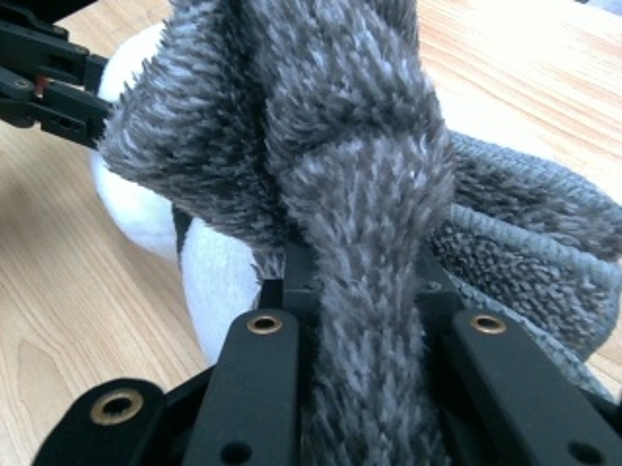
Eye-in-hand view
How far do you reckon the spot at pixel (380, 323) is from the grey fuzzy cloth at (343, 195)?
Around 2.4 cm
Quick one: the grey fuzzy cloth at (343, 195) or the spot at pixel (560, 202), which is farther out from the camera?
The spot at pixel (560, 202)
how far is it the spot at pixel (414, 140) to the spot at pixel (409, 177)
Around 0.8 cm
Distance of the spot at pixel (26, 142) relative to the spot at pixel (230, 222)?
Around 32.4 cm
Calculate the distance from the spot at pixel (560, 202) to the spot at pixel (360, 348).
Around 7.1 cm
